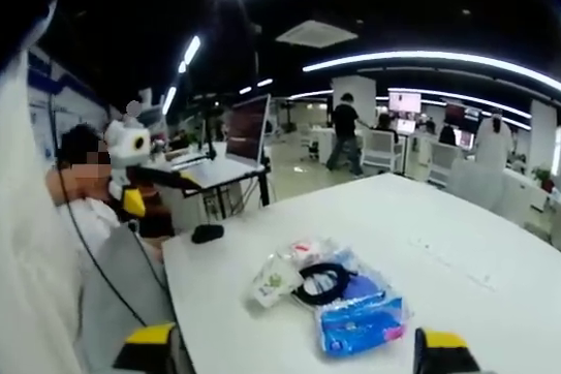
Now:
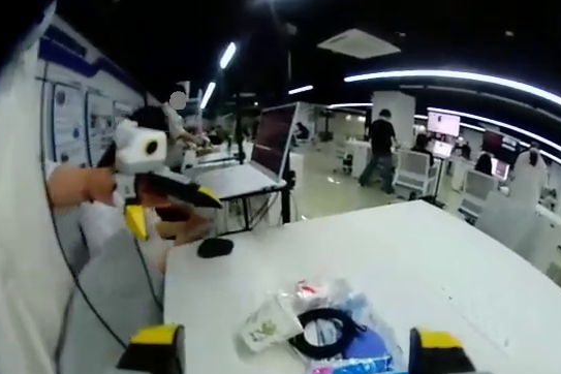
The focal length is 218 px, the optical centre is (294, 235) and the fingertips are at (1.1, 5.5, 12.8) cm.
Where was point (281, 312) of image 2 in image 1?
[284, 263]
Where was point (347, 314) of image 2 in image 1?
[339, 265]
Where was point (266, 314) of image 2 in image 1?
[271, 269]
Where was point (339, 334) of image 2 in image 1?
[334, 282]
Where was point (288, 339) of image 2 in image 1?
[292, 291]
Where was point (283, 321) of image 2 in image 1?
[287, 272]
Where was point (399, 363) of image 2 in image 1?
[390, 294]
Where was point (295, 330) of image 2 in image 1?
[298, 281]
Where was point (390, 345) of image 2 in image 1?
[380, 285]
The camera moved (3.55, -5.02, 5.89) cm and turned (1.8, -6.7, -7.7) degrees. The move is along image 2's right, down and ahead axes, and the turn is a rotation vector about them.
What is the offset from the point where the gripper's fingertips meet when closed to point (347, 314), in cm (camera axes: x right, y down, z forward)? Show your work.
Same point in image 1: (339, 265)
Lens distortion: too large to triangulate
Depth by eye ≈ 36.3 cm
Right of the camera ≈ 9.6 cm
Down from the camera ≈ 14.2 cm
Offset = (right, down, depth) - fingertips = (9.6, 14.2, 36.3) - (1.1, 5.5, 12.8) = (8.5, 8.7, 23.5) cm
Between the fingers? no
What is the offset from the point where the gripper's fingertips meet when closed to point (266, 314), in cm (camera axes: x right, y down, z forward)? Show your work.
Same point in image 1: (271, 269)
Lens distortion: too large to triangulate
Depth by eye ≈ 30.0 cm
Right of the camera ≈ -4.1 cm
Down from the camera ≈ 11.5 cm
Offset = (right, down, depth) - fingertips = (-4.1, 11.5, 30.0) - (1.1, 5.5, 12.8) = (-5.2, 6.0, 17.2) cm
Between the fingers? no
